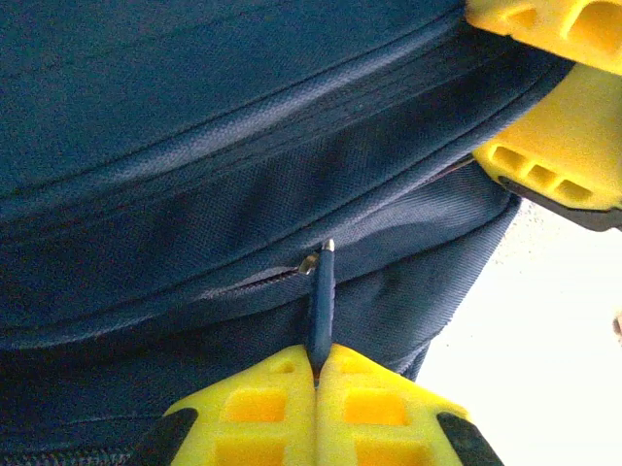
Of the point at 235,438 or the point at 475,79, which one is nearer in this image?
the point at 235,438

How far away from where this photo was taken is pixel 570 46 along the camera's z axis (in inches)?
3.25

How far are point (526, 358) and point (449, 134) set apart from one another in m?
0.223

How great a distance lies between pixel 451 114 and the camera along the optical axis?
0.389 feet

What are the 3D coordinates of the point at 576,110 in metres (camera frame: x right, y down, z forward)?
(0.085, -0.039, 0.119)

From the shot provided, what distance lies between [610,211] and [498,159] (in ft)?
0.122

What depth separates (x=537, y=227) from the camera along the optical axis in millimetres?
300

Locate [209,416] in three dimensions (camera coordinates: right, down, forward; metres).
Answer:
(-0.017, 0.030, 0.062)

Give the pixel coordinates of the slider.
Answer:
(309,263)

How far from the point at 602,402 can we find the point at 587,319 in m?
0.063

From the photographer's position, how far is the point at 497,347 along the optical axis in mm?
259

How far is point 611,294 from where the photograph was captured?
1.063ft

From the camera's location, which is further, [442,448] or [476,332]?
[476,332]

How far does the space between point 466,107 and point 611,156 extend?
0.151ft

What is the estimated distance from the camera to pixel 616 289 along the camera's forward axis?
0.328m

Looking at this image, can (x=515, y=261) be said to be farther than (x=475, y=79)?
Yes

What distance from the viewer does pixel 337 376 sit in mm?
76

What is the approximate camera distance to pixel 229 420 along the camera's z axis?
64mm
